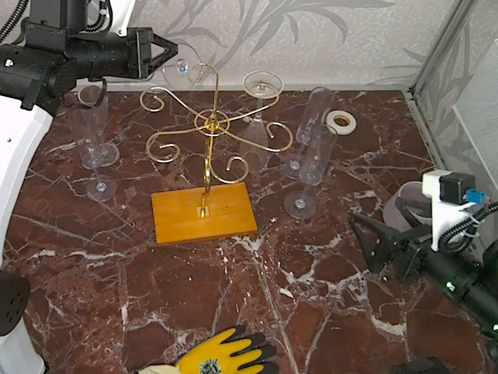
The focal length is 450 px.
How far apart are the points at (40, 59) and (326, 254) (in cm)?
72.0
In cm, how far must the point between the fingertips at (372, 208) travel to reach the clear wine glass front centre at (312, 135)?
36.9
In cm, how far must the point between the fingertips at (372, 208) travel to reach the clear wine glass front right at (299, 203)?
36.0
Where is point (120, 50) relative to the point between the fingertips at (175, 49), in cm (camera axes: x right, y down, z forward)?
-7.1, 1.7, -8.5
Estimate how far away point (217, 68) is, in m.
1.22
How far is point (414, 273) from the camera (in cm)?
56.6
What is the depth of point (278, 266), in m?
0.92
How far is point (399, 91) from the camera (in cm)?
125.7
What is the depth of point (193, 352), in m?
0.81
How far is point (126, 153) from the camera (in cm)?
111.4
